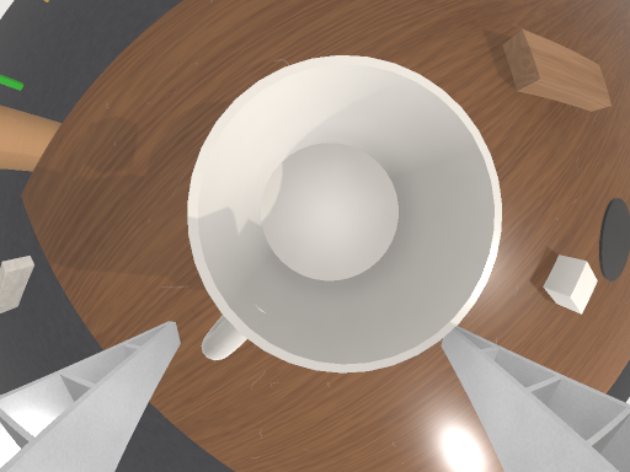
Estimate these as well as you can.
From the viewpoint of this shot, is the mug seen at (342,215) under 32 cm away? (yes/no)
Yes.
